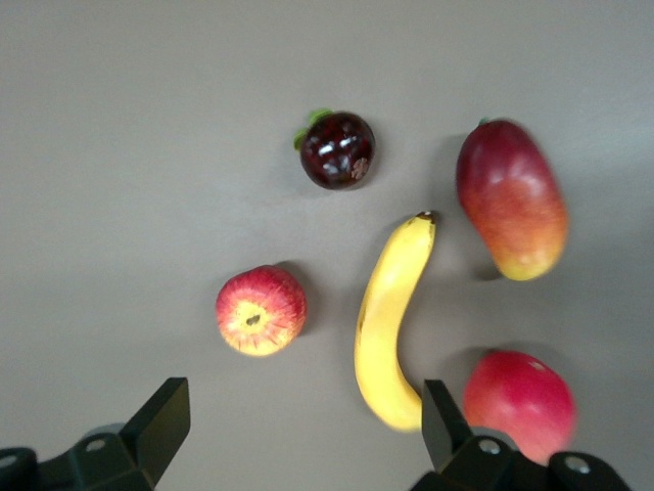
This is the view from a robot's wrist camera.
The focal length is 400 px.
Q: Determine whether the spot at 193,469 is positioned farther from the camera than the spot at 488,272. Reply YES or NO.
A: YES.
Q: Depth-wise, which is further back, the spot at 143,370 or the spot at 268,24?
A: The spot at 143,370.
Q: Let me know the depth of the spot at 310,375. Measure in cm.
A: 37.1 cm.
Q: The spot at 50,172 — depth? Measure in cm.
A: 38.9 cm.
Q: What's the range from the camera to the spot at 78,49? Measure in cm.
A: 37.1 cm.
